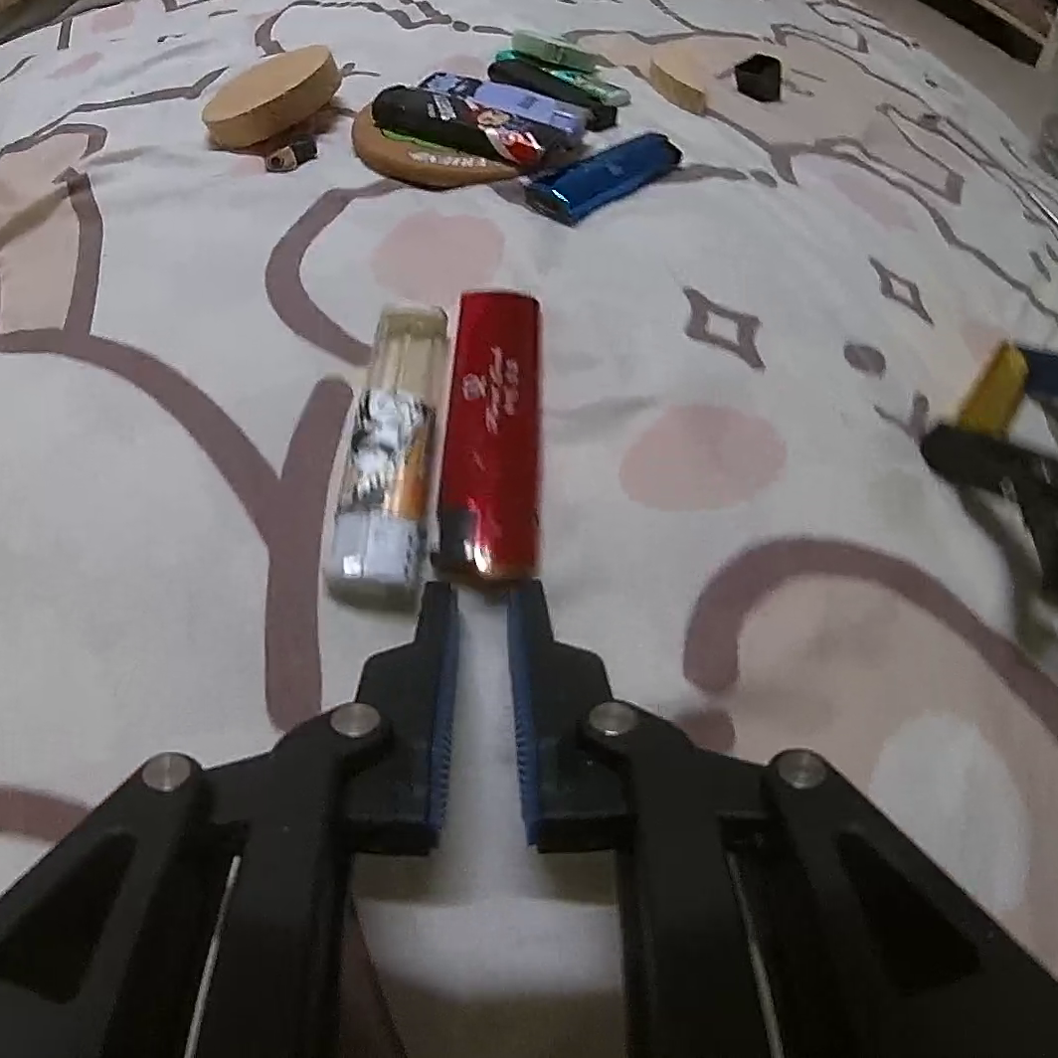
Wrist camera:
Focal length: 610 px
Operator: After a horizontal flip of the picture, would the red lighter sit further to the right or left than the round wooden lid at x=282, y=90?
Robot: Left.
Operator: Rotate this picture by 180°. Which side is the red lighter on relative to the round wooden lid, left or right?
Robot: Left.
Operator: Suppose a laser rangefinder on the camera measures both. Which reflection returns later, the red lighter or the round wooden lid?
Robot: The round wooden lid.
